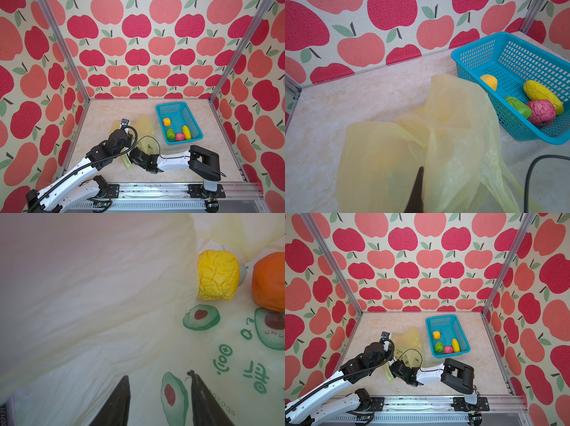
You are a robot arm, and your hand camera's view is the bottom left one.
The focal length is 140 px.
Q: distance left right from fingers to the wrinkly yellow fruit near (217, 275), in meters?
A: It comes to 0.077 m right.
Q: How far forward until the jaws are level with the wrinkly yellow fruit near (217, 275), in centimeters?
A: Roughly 11.6 cm.
